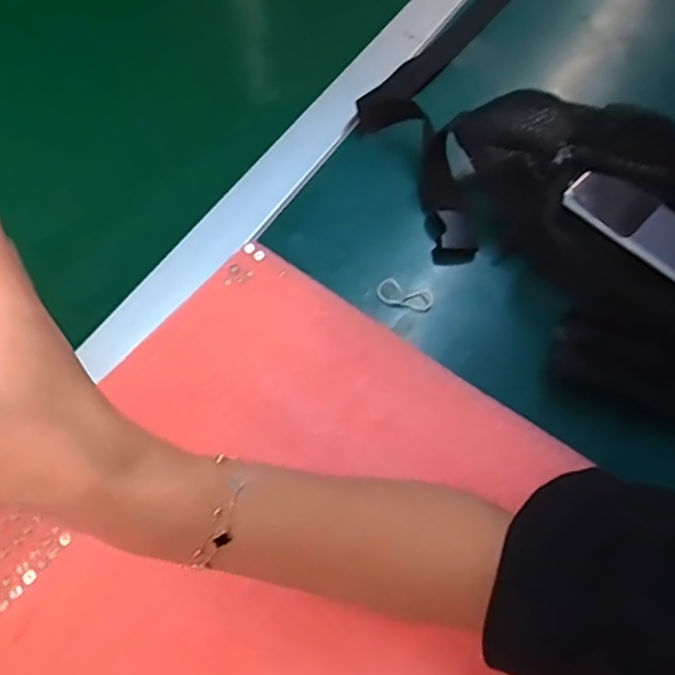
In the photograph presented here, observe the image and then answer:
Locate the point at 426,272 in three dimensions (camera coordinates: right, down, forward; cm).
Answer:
(6.3, -4.6, 45.0)

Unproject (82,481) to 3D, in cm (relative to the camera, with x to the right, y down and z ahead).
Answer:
(-8.2, 4.6, 20.5)

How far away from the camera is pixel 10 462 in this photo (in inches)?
7.70

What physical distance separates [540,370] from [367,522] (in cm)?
19.6

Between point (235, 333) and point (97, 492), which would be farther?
point (235, 333)

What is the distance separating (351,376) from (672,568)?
19.4 cm

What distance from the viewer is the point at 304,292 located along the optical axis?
41.8 cm

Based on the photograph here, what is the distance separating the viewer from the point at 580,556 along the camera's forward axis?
300 mm

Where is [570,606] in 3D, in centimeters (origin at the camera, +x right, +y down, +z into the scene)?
(10.6, 12.3, 29.2)

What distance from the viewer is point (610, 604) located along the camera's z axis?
0.946 ft

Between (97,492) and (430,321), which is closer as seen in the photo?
(97,492)

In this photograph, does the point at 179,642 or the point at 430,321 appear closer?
the point at 179,642

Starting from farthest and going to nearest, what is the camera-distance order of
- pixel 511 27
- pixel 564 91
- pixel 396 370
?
pixel 511 27
pixel 564 91
pixel 396 370

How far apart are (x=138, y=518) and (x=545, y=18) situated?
0.70m

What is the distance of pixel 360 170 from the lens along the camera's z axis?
48.3 centimetres

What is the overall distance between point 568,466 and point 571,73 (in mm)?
455

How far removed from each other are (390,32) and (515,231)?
0.26m

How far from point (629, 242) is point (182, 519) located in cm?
32.2

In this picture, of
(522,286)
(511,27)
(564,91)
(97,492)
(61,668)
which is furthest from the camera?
(511,27)

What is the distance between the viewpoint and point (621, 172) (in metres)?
0.42

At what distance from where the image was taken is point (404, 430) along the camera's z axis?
0.38 metres

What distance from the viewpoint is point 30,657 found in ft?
1.03

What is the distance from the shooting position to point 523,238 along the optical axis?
44.4 cm
